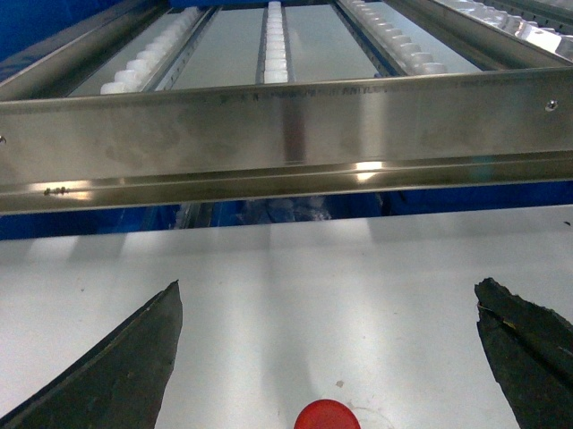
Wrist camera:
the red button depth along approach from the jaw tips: 4 cm
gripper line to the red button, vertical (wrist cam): 13 cm down
